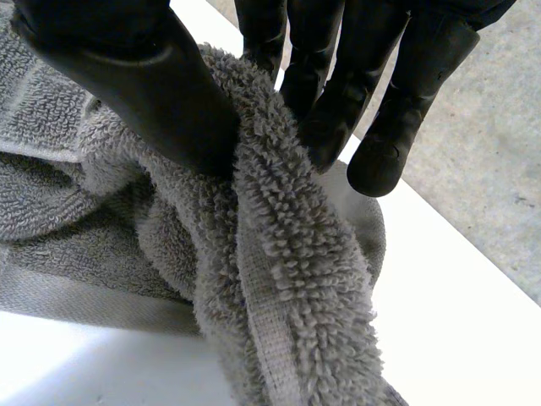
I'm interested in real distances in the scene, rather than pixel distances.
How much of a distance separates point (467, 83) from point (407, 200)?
0.218 metres

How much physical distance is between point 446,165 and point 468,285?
245 millimetres

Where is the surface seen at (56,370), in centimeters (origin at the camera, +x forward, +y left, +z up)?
(14.2, 9.1, -7.3)

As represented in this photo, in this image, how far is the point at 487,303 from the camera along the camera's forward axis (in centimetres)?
43.3

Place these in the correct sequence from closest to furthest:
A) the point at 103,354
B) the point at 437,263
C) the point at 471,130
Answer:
the point at 103,354
the point at 437,263
the point at 471,130

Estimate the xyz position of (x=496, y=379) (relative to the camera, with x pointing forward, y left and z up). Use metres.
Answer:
(0.319, -0.222, -0.173)

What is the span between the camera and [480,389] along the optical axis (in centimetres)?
29.4

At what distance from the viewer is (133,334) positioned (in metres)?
0.165

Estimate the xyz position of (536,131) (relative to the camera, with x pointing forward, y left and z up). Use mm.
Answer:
(517, -422, 108)

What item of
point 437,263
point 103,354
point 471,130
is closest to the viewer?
point 103,354

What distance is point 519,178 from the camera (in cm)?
54.0

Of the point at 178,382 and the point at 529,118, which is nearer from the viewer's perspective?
the point at 178,382

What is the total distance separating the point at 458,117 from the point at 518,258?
26.2 cm

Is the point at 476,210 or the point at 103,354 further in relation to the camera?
the point at 476,210

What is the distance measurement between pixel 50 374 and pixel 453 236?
1.931ft

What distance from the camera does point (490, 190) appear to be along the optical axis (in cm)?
56.7

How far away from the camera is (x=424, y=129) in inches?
23.88

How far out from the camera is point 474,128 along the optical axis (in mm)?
562

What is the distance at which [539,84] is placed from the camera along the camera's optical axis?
504 millimetres

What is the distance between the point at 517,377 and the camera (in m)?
0.344

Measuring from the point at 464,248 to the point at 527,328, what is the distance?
13.9 cm

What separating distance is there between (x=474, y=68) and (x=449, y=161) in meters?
0.157
